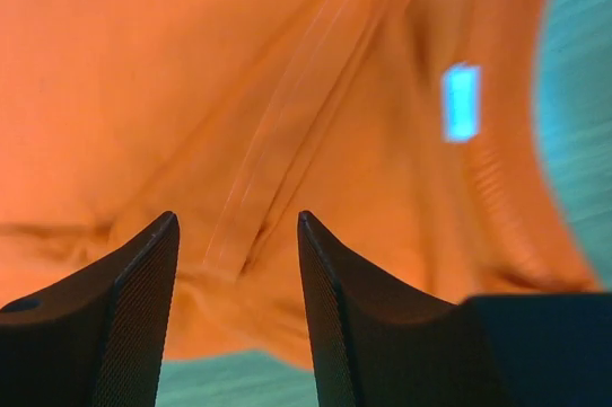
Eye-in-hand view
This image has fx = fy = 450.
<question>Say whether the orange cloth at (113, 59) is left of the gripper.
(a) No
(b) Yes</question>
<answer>(b) Yes</answer>
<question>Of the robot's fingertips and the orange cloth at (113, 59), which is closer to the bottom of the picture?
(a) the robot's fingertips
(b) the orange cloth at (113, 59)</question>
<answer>(a) the robot's fingertips</answer>
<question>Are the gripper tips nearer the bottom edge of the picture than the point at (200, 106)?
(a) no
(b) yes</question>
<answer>(b) yes</answer>
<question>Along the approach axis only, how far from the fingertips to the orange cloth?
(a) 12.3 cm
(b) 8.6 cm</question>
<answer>(b) 8.6 cm</answer>
